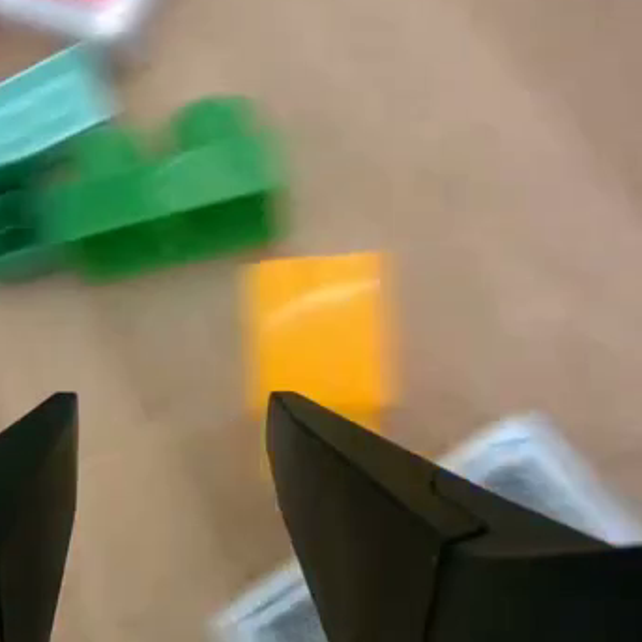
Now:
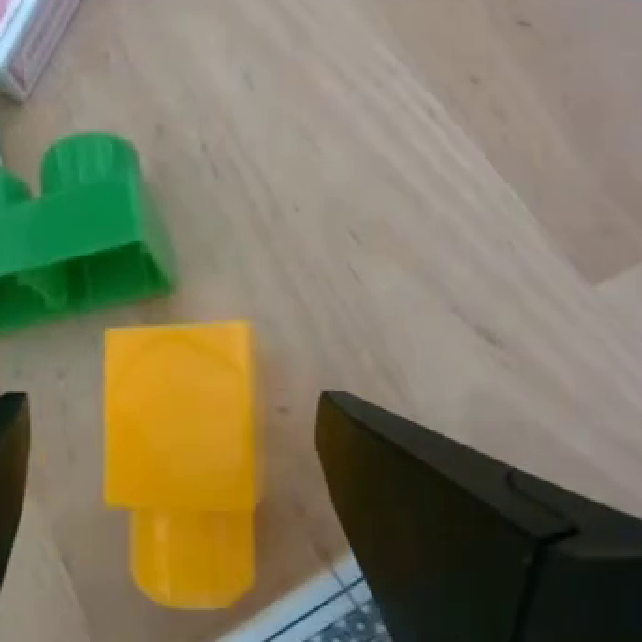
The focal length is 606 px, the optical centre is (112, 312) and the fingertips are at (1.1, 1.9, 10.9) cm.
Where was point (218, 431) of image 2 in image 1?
[352, 348]
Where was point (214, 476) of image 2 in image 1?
[357, 382]
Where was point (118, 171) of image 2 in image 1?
[247, 128]
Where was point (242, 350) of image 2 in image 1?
[375, 275]
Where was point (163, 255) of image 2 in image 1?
[282, 201]
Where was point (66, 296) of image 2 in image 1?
[186, 242]
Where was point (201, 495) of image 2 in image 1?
[348, 395]
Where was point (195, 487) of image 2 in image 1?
[341, 389]
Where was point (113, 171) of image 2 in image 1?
[242, 128]
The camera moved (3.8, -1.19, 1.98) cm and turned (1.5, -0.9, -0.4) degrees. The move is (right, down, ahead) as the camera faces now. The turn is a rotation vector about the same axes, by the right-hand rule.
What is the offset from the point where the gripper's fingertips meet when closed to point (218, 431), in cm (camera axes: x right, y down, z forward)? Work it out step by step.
Same point in image 1: (352, 348)
Lens distortion: small
Without the rotation = (352, 348) rotated by (-1.5, 0.9, 0.4) degrees = (363, 366)
Shift in x = 363 - 218 = 145 px
Pixels from centre = 363 - 112 = 251 px
Depth = (focal length · move right - pixels from centre · move ahead) / shift = (606 · 3.8 - 251 · 1.98) / 145 = (2302.8 - 496.98) / 145 = 1805.82 / 145 = 12.5 cm
Right of the camera = (x - centre x) · depth / focal length = (218 - 112) · 12.5 / 606 = 2.2 cm
Down from the camera = (y - centre y) · depth / focal length = (431 - 312) · 12.5 / 606 = 2.5 cm
From the fingertips = (right, down, depth) - fingertips = (2.2, 2.5, 12.5) - (1.1, 1.9, 10.9) = (1.1, 0.6, 1.6) cm
Between the fingers? maybe
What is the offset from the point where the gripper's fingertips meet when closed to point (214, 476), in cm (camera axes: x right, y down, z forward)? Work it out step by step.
Same point in image 1: (357, 382)
Lens distortion: small
Without the rotation = (357, 382) rotated by (-1.5, 0.9, 0.4) degrees = (368, 400)
Shift in x = 368 - 214 = 154 px
Pixels from centre = 368 - 112 = 256 px
Depth = (focal length · move right - pixels from centre · move ahead) / shift = (606 · 3.8 - 256 · 1.98) / 154 = (2302.8 - 506.88) / 154 = 1795.92 / 154 = 11.7 cm
Right of the camera = (x - centre x) · depth / focal length = (214 - 112) · 11.7 / 606 = 2.0 cm
Down from the camera = (y - centre y) · depth / focal length = (476 - 312) · 11.7 / 606 = 3.2 cm
From the fingertips = (right, down, depth) - fingertips = (2.0, 3.2, 11.7) - (1.1, 1.9, 10.9) = (0.9, 1.3, 0.8) cm
Between the fingers? maybe
